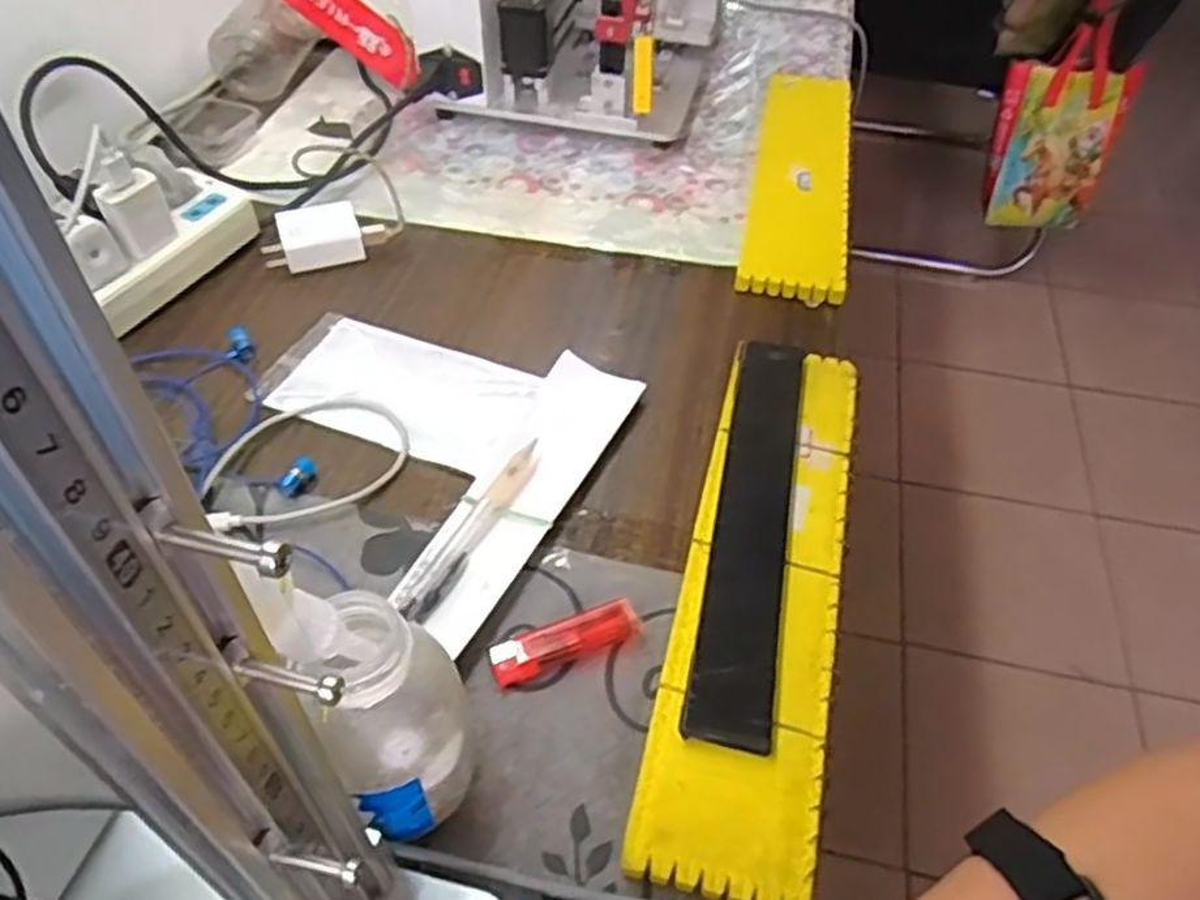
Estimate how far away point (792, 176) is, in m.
0.748
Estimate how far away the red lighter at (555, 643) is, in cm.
43.8
